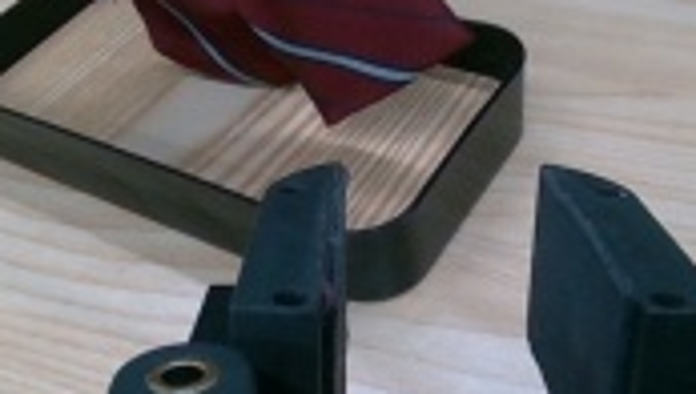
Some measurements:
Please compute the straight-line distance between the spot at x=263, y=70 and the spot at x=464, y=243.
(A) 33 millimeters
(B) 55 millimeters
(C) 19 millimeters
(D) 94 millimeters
D
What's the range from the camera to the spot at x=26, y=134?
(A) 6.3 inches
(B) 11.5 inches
B
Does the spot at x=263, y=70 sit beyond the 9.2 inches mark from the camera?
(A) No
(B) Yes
B
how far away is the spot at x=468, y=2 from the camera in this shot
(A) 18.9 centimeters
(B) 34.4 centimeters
B
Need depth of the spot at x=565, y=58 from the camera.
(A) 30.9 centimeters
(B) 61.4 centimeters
A
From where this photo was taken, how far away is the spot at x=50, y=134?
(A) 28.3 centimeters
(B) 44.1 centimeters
A
